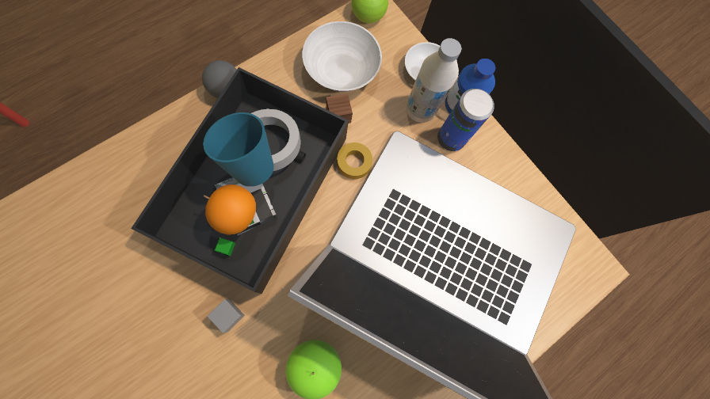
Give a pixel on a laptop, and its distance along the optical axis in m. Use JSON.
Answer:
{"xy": [442, 272], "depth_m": 0.668}

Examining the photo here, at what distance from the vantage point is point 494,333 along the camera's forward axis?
650 mm

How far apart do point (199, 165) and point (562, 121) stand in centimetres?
77.0

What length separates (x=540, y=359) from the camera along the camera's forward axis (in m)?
1.295

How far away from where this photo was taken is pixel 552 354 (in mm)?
1302

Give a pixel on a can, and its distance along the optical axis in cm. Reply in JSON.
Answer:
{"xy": [465, 119], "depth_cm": 62.3}

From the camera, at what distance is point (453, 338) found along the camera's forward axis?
1.822 ft

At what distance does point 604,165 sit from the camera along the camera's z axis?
0.893 metres

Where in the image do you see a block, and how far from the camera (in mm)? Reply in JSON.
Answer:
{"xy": [224, 246], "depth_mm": 640}

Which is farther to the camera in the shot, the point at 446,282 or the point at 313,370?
the point at 446,282

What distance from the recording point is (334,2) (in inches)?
62.37

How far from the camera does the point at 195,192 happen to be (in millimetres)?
681

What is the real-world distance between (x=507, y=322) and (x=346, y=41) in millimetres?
566

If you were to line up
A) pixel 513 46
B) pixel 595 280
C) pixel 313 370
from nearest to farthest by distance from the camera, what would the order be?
pixel 313 370
pixel 595 280
pixel 513 46

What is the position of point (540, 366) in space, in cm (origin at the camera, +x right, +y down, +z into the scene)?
(58.1, 52.7, 128.9)

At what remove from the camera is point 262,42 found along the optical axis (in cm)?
151.5

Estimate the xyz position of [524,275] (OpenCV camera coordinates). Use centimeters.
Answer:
(28.1, 12.5, 67.7)

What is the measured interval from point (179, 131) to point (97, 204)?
0.177 m

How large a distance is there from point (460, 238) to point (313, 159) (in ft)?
0.933

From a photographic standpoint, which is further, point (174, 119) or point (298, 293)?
point (174, 119)
